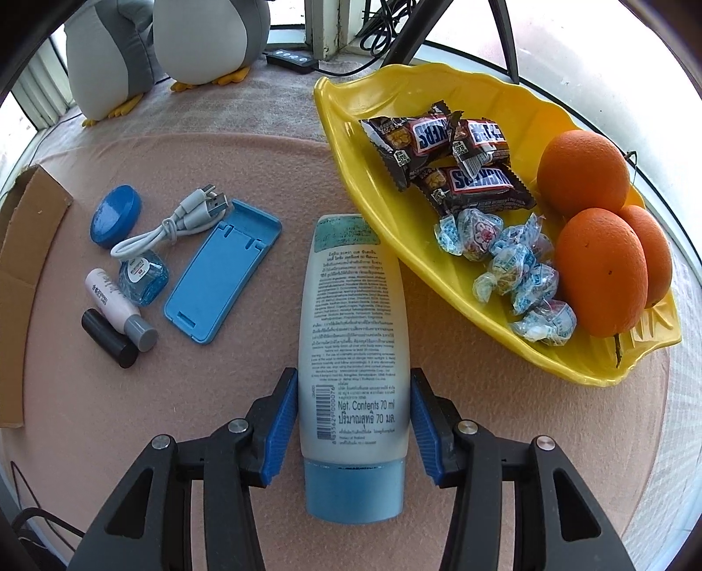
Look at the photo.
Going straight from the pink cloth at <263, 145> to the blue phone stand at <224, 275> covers 100 mm.
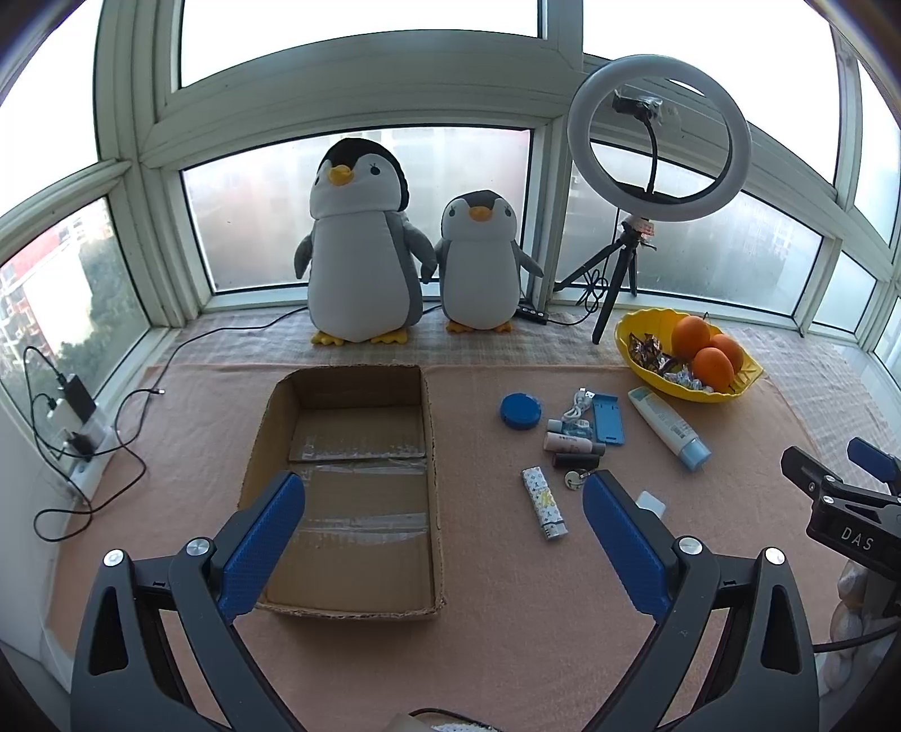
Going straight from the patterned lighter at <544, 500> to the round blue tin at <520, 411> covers 117 mm.
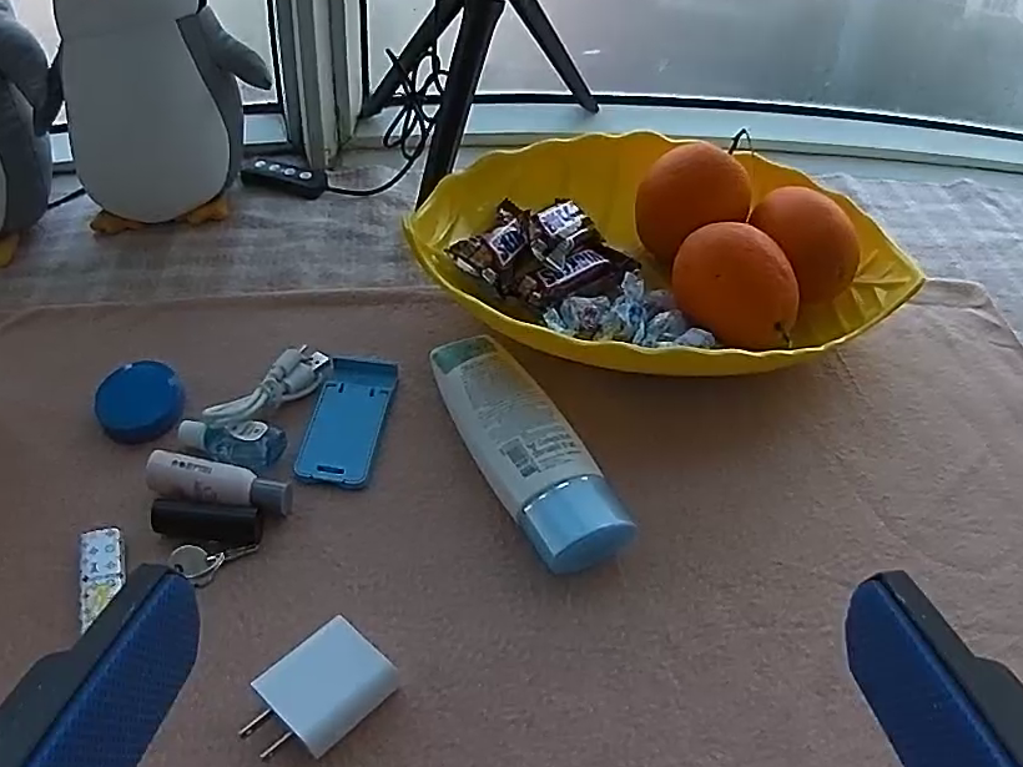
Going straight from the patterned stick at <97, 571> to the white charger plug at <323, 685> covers 122 mm.
